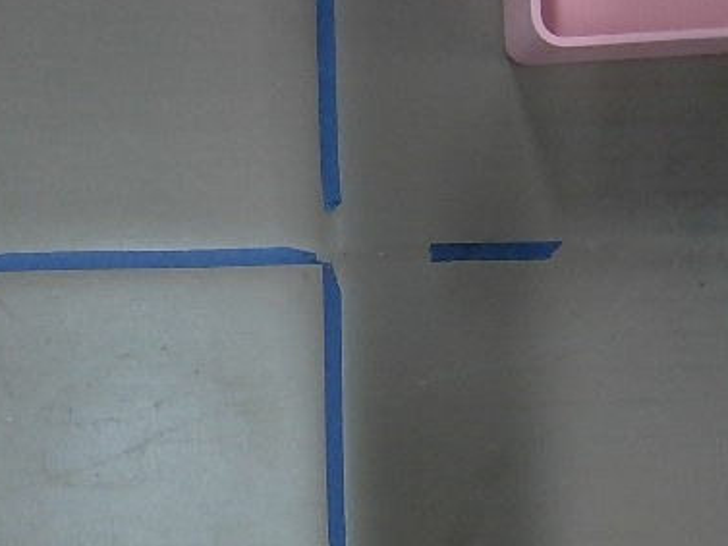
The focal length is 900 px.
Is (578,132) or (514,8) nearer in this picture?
(514,8)

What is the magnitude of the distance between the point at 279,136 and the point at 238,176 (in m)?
0.032

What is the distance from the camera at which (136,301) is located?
50.9 cm

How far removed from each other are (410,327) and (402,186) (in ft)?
0.262

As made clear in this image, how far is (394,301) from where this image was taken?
51.4 cm

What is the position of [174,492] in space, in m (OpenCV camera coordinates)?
(-0.110, 0.128, 0.520)

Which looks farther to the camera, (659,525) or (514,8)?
(659,525)

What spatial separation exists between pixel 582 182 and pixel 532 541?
0.213 m

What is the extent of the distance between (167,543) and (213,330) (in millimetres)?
130

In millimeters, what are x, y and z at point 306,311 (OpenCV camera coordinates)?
(-33, 22, 513)

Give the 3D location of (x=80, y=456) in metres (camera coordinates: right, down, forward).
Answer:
(-0.164, 0.106, 0.516)

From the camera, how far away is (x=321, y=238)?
0.509m

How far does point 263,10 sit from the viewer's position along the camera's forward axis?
49.5 cm

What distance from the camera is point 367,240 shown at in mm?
510

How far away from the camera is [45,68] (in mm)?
494

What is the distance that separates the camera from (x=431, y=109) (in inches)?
19.82

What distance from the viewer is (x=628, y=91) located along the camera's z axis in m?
0.506

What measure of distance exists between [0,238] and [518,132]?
293mm

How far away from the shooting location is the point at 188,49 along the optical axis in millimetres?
495

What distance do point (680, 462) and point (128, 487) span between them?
0.325 m
